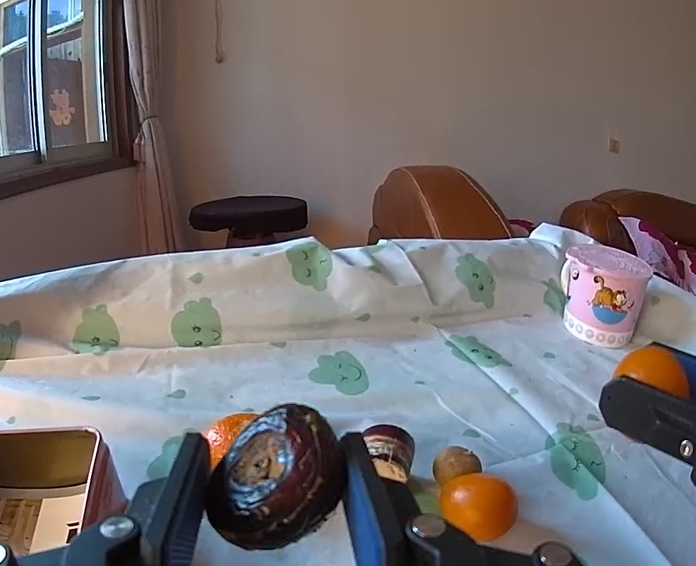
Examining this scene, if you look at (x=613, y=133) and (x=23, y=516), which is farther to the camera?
(x=613, y=133)

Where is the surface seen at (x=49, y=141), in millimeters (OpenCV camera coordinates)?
(-1193, -638, 1414)

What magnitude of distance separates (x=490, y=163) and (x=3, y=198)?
2461 mm

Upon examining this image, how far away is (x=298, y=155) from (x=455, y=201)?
1305 millimetres

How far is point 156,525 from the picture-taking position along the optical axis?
2.66 inches

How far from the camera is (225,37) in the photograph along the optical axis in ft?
7.160

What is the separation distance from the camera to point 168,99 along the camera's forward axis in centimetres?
221.2

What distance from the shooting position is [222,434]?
0.656ft

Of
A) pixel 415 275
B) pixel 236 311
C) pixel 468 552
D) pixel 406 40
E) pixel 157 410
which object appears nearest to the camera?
pixel 468 552

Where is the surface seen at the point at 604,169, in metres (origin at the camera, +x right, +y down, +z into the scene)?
(1.727, -0.789, 2.442)

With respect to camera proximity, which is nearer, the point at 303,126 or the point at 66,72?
the point at 66,72

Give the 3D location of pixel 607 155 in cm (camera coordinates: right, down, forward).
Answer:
(175.0, -88.2, 241.4)

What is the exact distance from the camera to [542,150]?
2421 millimetres

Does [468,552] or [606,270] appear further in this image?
[606,270]

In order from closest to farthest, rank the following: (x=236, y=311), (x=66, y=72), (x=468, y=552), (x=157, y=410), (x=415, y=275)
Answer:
(x=468, y=552), (x=157, y=410), (x=236, y=311), (x=415, y=275), (x=66, y=72)

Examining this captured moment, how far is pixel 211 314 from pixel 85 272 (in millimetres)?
136

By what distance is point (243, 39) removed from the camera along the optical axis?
2193mm

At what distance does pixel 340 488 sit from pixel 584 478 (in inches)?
7.66

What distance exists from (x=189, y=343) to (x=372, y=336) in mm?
161

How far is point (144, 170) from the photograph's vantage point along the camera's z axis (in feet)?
6.808

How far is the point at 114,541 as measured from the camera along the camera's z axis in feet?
0.197

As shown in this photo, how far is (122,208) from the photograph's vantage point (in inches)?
77.74

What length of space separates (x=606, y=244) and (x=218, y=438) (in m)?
2.551
